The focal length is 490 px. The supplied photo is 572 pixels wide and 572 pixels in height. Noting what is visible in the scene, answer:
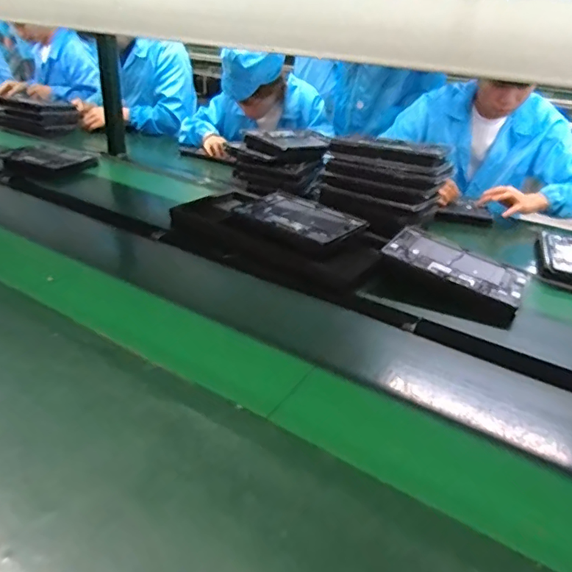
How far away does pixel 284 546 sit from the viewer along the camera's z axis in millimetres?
465

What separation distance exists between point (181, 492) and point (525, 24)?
0.502 meters

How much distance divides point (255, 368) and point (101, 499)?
0.846 feet

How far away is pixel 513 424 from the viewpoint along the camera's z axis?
0.630 metres

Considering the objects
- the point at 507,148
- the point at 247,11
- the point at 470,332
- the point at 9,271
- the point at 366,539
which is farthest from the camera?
the point at 507,148

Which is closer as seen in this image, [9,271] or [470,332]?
[470,332]

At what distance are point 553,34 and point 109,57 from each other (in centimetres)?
123.0

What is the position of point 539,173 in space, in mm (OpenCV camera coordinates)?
(717, -321, 1379)

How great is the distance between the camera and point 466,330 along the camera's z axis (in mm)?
802

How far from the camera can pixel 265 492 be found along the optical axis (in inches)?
20.27

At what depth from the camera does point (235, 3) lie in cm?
39.1

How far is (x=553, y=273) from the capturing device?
0.950 meters

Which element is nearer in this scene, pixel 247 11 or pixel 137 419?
pixel 247 11

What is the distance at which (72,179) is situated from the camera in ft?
4.693

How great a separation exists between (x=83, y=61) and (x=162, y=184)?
39.80 inches

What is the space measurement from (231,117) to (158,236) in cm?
78.6

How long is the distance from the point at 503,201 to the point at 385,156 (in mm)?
365

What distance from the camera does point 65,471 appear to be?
1.705 ft

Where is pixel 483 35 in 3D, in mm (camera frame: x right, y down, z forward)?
(130, -165, 317)

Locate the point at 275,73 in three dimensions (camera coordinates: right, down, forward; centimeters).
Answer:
(-3.2, -63.2, 142.4)

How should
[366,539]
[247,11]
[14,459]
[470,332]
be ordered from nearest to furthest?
[247,11], [366,539], [14,459], [470,332]

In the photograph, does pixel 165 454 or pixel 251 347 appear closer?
pixel 165 454

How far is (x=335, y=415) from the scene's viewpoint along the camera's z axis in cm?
63.2
